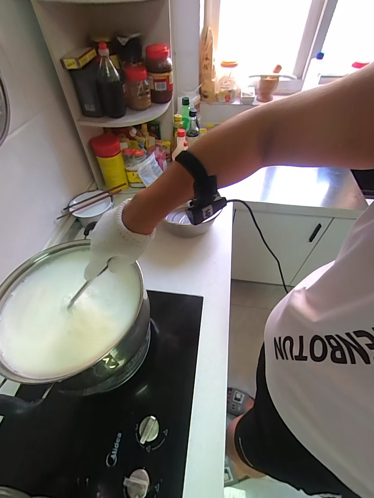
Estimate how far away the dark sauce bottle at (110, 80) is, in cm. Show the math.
Edge pixels: (100, 42), (117, 118)
Actual span: about 24.5 cm
Span in the image = sqrt((117 - 100)^2 + (118 - 42)^2) = 78 px
Focal length: about 230 px
Depth = focal length * actual span / span in the image = 230 * 24.5 / 78 = 72.2 cm
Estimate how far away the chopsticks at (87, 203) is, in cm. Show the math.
Edge pixels: (57, 217), (126, 185)
Actual span: about 27.7 cm
Span in the image = sqrt((126 - 57)^2 + (217 - 185)^2) = 76 px
Depth = focal length * actual span / span in the image = 230 * 27.7 / 76 = 83.8 cm
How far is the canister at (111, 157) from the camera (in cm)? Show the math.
Edge pixels: (104, 133), (125, 188)
Actual span: about 24.0 cm
Span in the image = sqrt((125 - 104)^2 + (188 - 133)^2) = 59 px
Depth = focal length * actual span / span in the image = 230 * 24.0 / 59 = 93.6 cm
